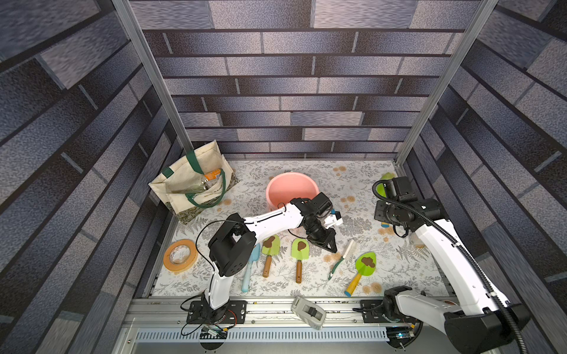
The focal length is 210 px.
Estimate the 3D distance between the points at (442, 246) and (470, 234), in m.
0.484
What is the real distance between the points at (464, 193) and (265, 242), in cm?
80.3
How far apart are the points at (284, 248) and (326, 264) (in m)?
0.182
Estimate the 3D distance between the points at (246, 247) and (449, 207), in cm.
87.1
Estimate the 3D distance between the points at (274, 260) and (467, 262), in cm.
63.0
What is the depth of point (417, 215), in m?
0.487
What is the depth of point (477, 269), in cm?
41.9
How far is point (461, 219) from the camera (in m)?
0.827
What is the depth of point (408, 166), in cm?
120.9
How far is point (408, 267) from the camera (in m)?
0.856
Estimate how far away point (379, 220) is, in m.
0.682
